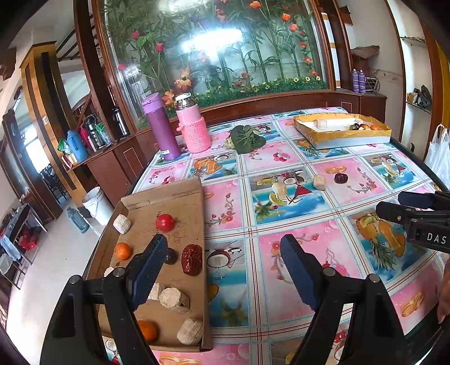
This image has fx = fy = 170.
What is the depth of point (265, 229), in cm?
25.2
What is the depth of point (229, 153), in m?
0.479
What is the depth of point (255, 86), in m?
1.212
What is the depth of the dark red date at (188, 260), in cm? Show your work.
Actual size ≈ 2.9 cm
Edge pixels: (180, 260), (202, 260)
Size in the image = 202 - 180 = 22 px
Distance = focal length × actual size / size in the image = 170 × 2.9 / 22 = 22.4 cm
